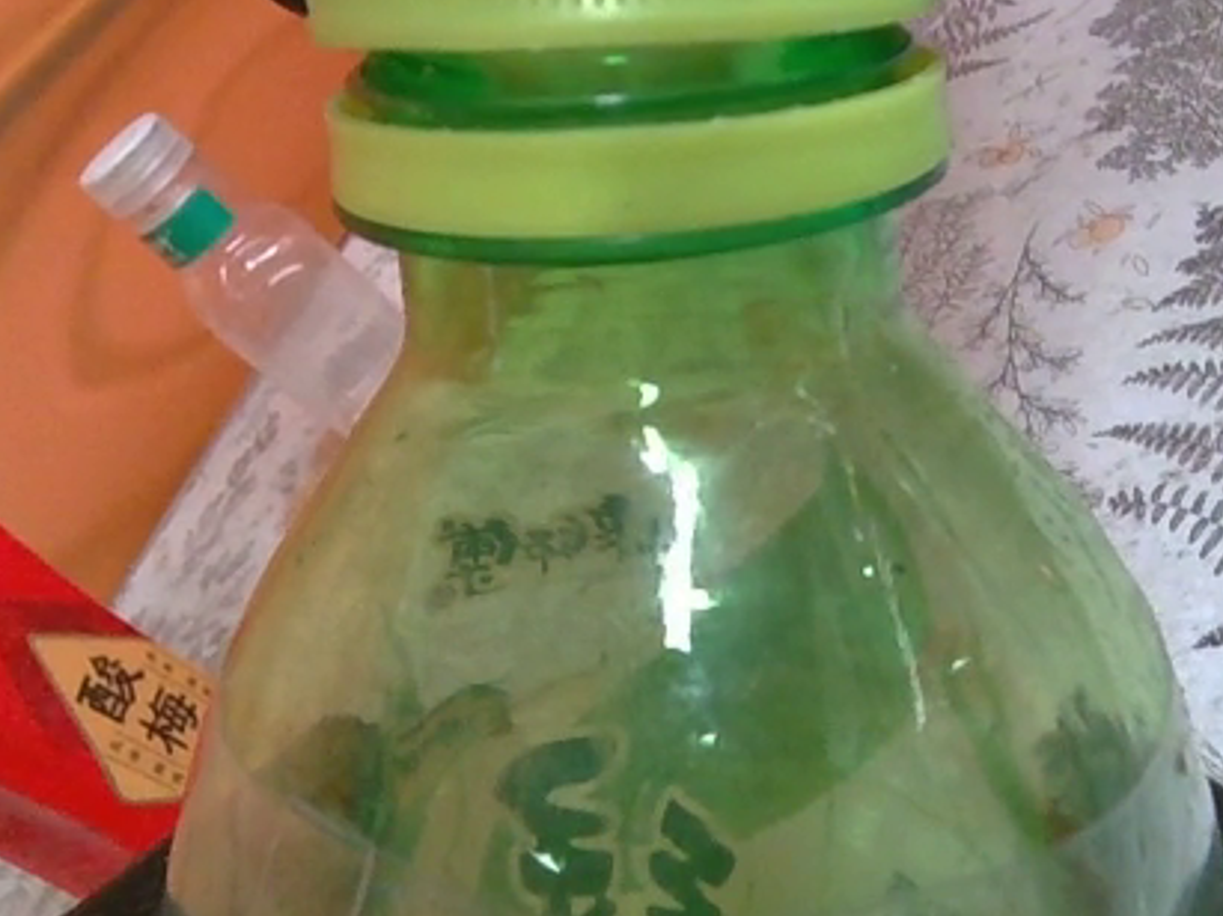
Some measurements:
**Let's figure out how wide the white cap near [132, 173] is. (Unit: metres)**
Looks like 0.028 metres.

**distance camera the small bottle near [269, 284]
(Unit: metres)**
About 0.461 metres.

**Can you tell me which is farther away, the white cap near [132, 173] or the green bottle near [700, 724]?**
The white cap is the farther one.

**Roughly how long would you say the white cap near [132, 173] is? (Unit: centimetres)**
4.0 centimetres end to end.

